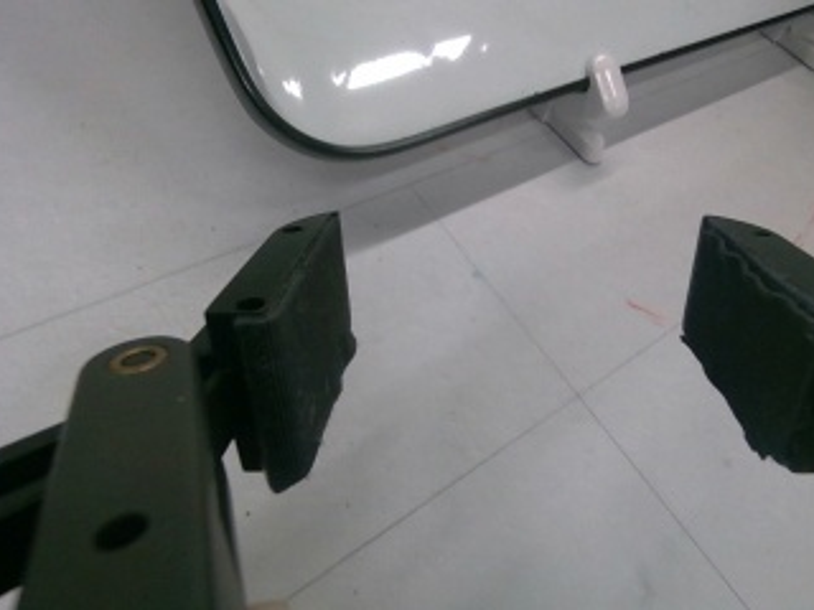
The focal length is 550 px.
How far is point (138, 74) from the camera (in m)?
0.191
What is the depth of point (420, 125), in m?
0.161
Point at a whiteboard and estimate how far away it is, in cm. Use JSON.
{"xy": [367, 72], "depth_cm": 15.1}
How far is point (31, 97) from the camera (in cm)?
17.6
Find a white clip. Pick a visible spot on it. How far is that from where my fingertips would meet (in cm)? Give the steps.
Where the fingertips would meet: pixel (510, 281), depth ≈ 10.8 cm
White clip: pixel (578, 115), depth ≈ 20.5 cm
Ahead = object depth - fingertip depth = 20.5 - 10.8 = 9.7 cm
Right of the fingertips ≈ 3.0 cm
Down from the fingertips ≈ -6.6 cm
Straight-line distance = √(ahead² + right² + down²) = √(9.7² + 3.0² + (-6.6)²) = 12.1 cm
